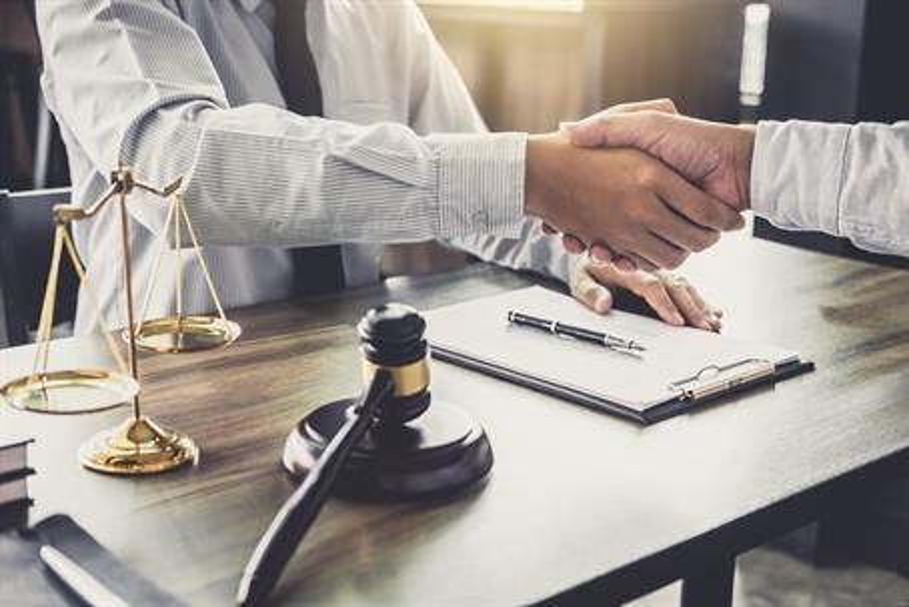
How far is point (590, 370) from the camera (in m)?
1.11
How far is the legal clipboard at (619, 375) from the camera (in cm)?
112.5
